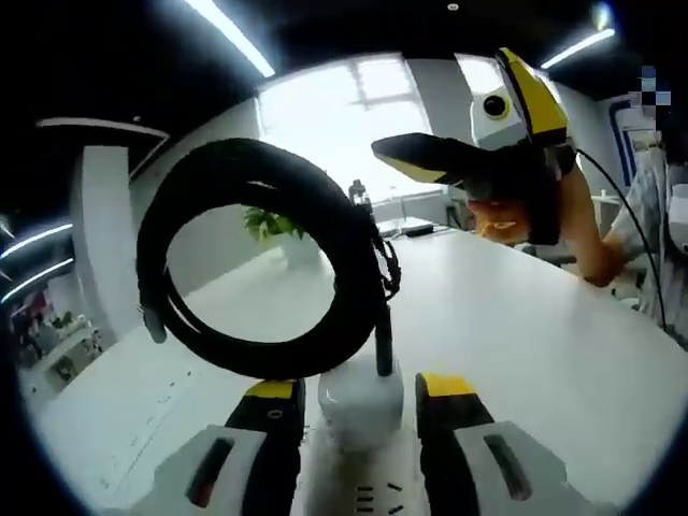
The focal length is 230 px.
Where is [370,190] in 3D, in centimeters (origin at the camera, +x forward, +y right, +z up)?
(210.8, 15.5, 76.7)

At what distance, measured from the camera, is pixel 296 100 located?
1839 mm

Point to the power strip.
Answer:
(360,489)

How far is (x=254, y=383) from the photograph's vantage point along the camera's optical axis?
0.215m

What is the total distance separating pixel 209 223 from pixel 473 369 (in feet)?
9.154

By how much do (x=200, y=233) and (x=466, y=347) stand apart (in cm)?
287.3

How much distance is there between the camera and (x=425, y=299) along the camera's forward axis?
32.6 centimetres

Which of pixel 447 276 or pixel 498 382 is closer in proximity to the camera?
pixel 498 382

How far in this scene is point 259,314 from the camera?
0.419 metres

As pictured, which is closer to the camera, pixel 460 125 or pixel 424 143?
pixel 424 143

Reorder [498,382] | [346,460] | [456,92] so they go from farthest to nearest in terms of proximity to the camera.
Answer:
[456,92] → [498,382] → [346,460]

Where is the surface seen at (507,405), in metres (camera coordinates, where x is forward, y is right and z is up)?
(0.117, 0.113, -0.100)

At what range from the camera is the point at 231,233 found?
2248 mm

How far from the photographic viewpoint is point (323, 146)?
6.543ft

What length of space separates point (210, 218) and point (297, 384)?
2744 mm

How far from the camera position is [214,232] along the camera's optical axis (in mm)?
2244

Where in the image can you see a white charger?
(360, 400)

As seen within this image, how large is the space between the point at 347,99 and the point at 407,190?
115.4 centimetres

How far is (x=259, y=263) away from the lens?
1.097 m
